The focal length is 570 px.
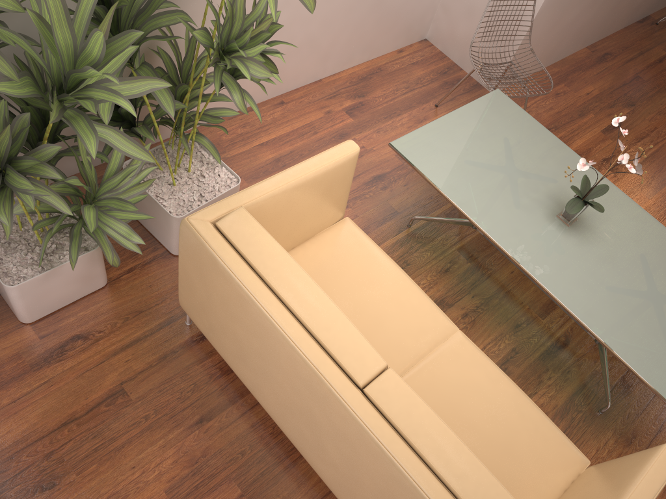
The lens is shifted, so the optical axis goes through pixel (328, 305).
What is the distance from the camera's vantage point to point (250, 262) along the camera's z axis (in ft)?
6.60

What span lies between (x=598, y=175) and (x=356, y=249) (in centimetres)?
148

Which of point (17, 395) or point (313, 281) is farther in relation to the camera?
point (17, 395)

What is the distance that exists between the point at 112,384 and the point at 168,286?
1.85 ft

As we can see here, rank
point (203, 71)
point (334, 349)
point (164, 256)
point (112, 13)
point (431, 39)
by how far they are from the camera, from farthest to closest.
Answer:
point (431, 39), point (164, 256), point (203, 71), point (334, 349), point (112, 13)

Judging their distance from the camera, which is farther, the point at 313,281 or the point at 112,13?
the point at 313,281

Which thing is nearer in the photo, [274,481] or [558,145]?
[274,481]

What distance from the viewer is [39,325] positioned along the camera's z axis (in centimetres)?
257

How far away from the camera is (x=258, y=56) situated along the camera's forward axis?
7.33ft

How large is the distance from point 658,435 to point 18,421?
3.06m

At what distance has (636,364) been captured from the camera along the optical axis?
2.48 meters

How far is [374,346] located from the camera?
2410 mm

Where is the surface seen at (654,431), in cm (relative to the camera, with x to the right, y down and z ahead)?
(170, 66, 300)

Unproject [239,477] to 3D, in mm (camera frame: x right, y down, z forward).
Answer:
(-376, 724, 2415)

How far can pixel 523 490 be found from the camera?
222 cm

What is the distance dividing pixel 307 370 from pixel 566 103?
3621 millimetres

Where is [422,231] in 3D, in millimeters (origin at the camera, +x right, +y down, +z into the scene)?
(552, -434, 3385)

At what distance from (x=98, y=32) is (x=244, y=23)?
69 centimetres

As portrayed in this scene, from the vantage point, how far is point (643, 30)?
534 cm

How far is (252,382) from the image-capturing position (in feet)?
7.73

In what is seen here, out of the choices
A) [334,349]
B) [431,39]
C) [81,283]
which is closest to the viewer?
[334,349]

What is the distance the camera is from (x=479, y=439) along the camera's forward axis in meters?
2.28

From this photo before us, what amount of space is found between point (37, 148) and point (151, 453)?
126cm
